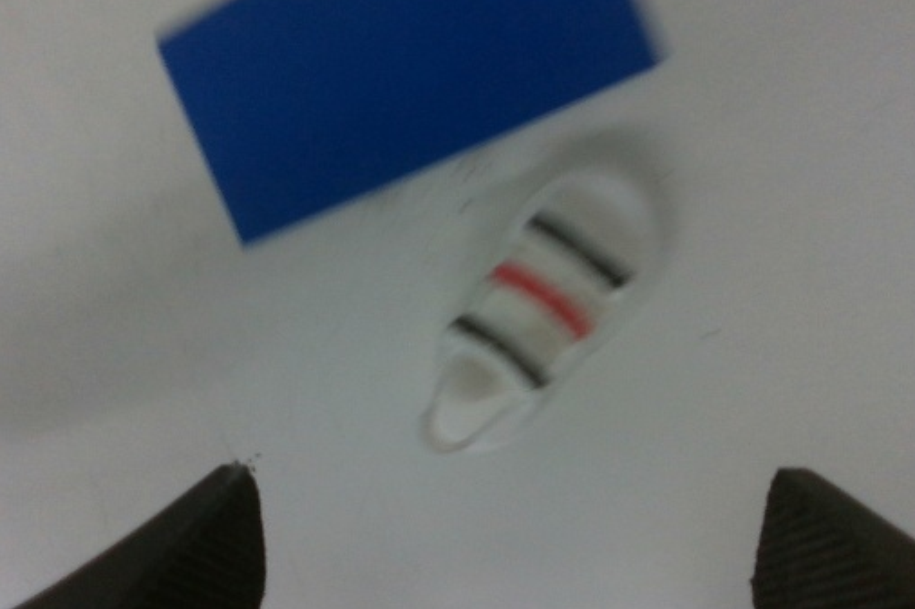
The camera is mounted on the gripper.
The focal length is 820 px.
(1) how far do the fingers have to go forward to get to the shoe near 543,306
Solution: Around 14.8 centimetres forward.
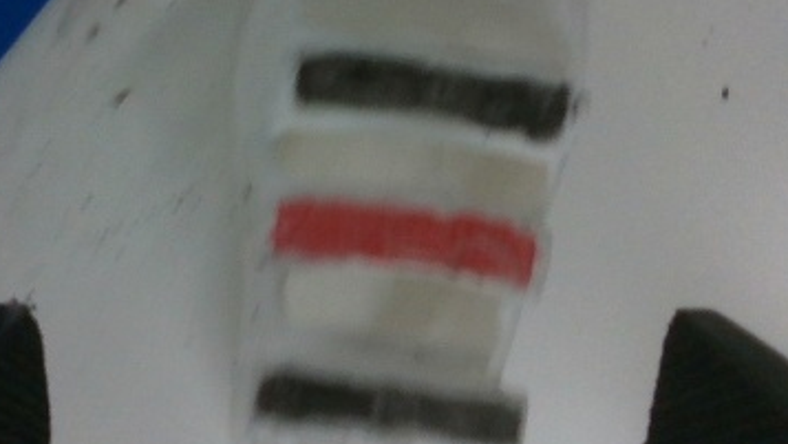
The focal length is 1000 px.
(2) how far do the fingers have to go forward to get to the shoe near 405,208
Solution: Around 3.4 centimetres forward.
